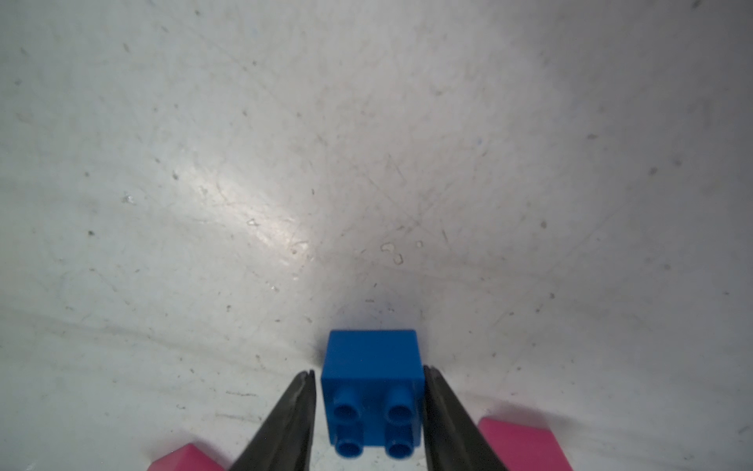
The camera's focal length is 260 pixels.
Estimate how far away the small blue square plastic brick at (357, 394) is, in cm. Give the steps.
Actual size ≈ 3.0 cm
Edge pixels: (322, 394), (423, 394)
Apparent size = 423 - 322 = 101 px
Depth = focal length · actual size / apparent size = 260 · 3.0 / 101 = 7.7 cm
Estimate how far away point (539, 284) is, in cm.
8.6
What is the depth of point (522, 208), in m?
0.077
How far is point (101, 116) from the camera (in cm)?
7.2
